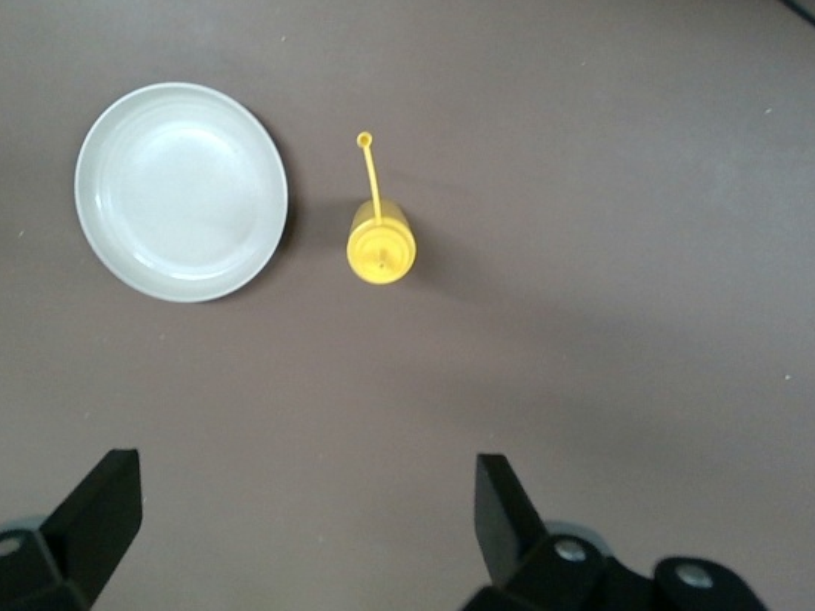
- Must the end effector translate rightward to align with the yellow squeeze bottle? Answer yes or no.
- yes
